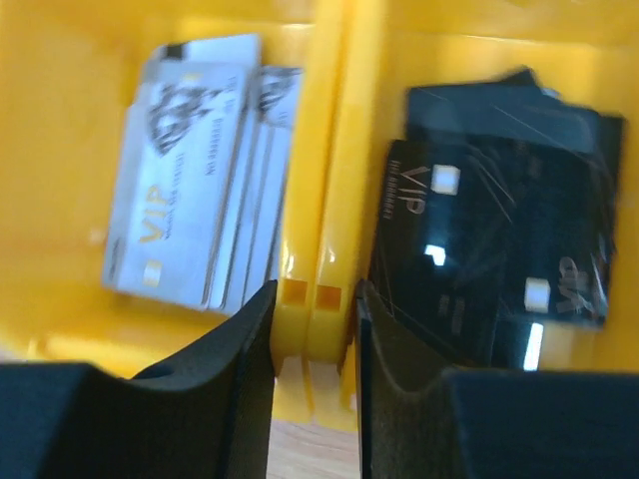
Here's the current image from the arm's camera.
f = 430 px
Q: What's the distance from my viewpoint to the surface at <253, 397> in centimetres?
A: The surface at <253, 397> sits about 8.1 cm away.
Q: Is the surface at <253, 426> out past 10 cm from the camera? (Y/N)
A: N.
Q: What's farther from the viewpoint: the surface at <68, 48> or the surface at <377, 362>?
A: That's the surface at <68, 48>.
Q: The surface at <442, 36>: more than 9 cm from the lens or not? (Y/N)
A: Y.
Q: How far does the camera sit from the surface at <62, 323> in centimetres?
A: The depth is 17.6 cm.
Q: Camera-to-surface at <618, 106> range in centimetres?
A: That's 16.3 cm.
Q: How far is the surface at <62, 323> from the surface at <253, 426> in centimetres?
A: Around 13.1 cm, point to point.
